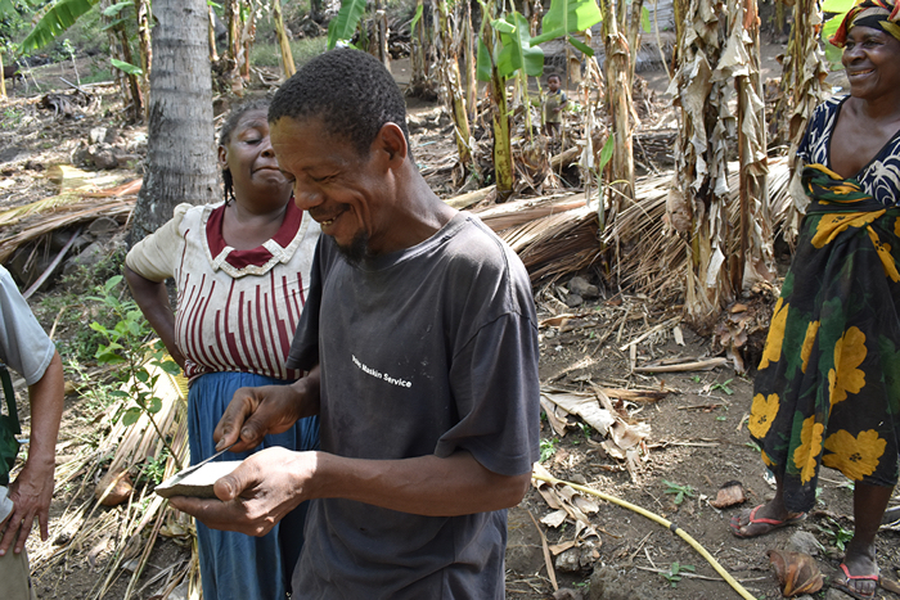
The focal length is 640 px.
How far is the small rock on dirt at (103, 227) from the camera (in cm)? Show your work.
Opposite edges: (87, 228), (118, 223)
Actual size ≈ 30.2 cm
Size in the image = √((118 − 87)² + (228 − 223)²) = 31 px
Distance = focal length × actual size ÷ size in the image = 640 × 30.2 ÷ 31 = 623.5 cm
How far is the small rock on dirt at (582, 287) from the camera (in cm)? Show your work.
Opposite edges: (568, 282), (599, 295)
Actual size ≈ 25.5 cm
Size in the image = √((599 − 568)² + (295 − 282)²) = 34 px
Distance = focal length × actual size ÷ size in the image = 640 × 25.5 ÷ 34 = 480.0 cm
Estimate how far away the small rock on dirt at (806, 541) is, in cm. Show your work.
Opposite edges: (788, 540), (824, 549)
Actual size ≈ 15.0 cm
Size in the image = √((824 − 788)² + (549 − 540)²) = 37 px
Distance = focal length × actual size ÷ size in the image = 640 × 15.0 ÷ 37 = 259.5 cm
